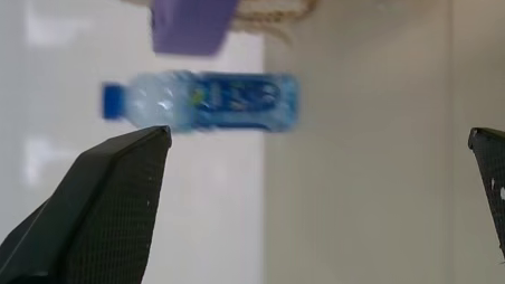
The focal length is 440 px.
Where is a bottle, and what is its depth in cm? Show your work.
Pixel: (187, 102)
Edge pixels: (103, 102), (296, 102)
Span in the image = 296 - 103 = 193 px
Physical span: about 20.4 cm
Depth = focal length * physical span / span in the image = 440 * 20.4 / 193 = 46.5 cm
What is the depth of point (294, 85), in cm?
50.3
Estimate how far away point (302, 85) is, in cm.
50.4
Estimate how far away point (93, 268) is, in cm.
6.6
